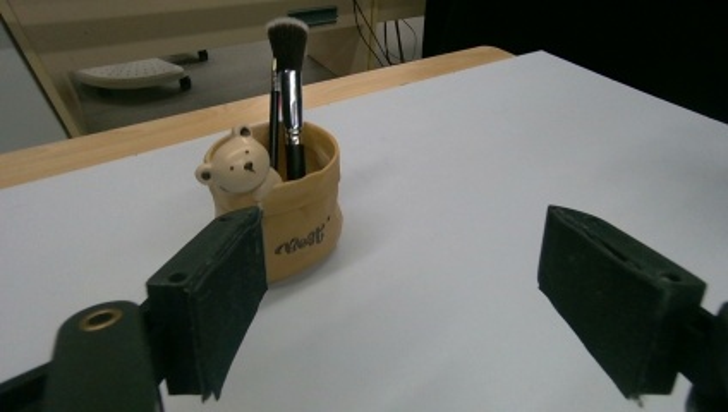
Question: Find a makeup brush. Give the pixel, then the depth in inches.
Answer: (287, 78), 9in

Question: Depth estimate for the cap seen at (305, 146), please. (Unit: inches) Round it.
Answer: I don't see any cap in this image.

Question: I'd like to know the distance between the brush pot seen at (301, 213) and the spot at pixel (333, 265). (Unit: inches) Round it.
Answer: Looks like 2in.

